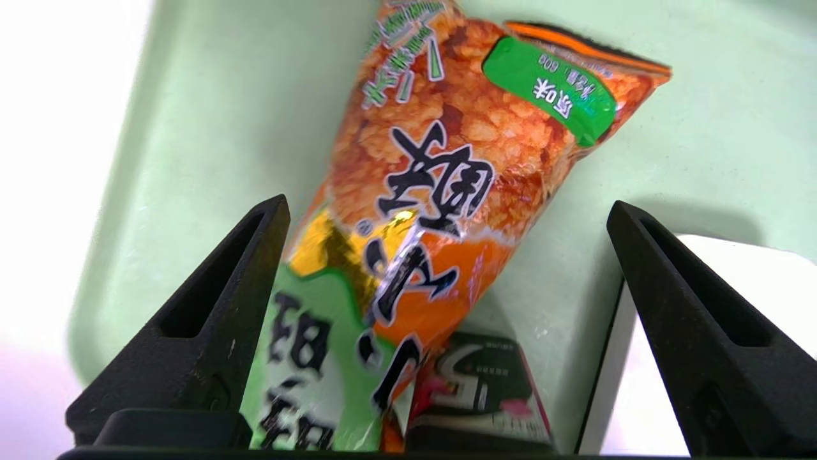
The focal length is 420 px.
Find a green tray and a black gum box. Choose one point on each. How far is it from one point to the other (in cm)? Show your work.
Green tray: at (247, 66), depth ≈ 17.3 cm
Black gum box: at (477, 411), depth ≈ 12.0 cm
Offset across the image ≈ 15.0 cm
Depth offset = 17.3 - 12.0 = 5.3 cm
Straight-line distance = √(offset across the image² + depth offset²) = √(15.0² + 5.3²) = 15.9 cm
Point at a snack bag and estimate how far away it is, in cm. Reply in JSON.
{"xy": [477, 112], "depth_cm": 11.6}
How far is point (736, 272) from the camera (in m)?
0.141
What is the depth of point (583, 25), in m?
0.158
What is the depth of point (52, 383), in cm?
21.0
